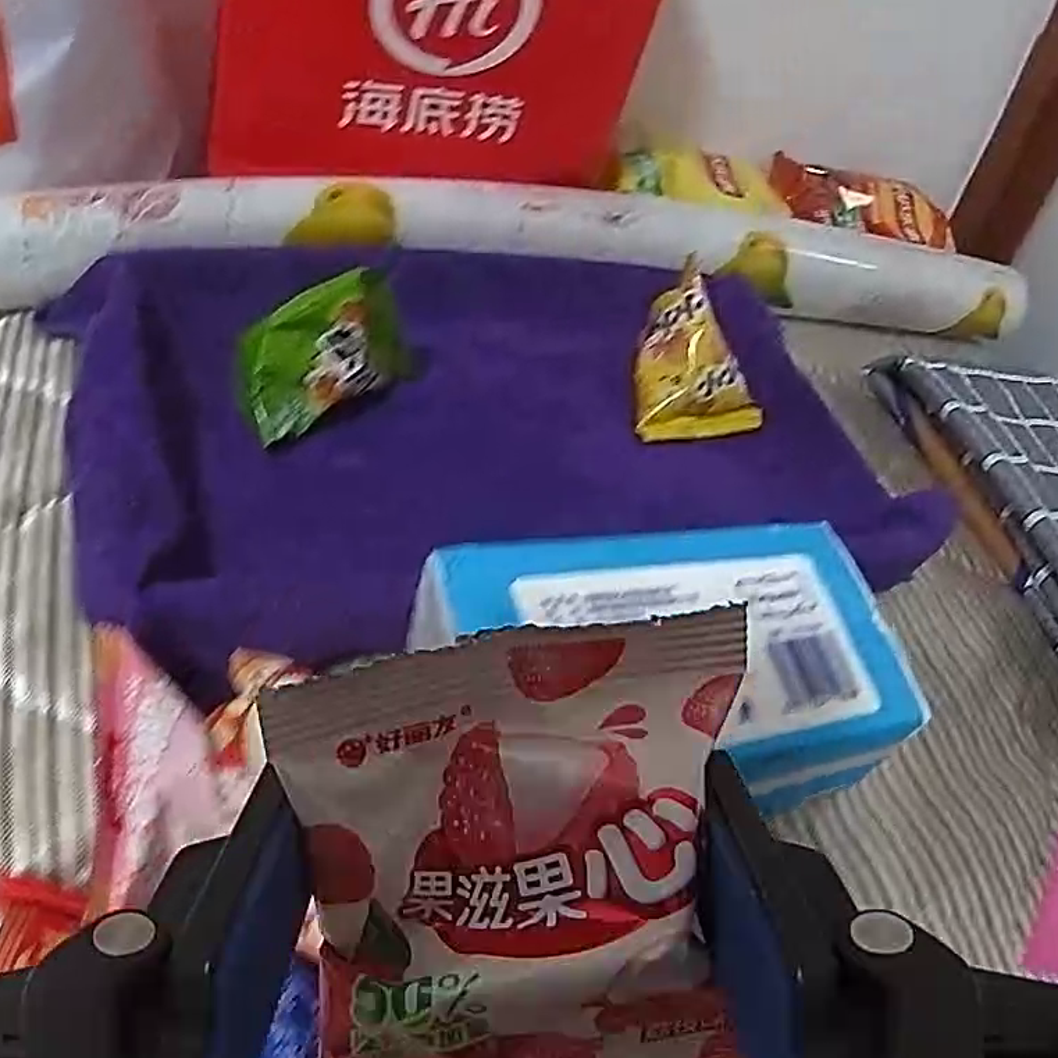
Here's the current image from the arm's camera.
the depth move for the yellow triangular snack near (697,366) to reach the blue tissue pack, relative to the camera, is closer
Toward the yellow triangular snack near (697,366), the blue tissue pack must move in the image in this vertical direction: up.
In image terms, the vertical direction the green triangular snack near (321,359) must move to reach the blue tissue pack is down.
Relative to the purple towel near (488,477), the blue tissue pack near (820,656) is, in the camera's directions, 110 mm to the right, 66 mm down and 99 mm back.
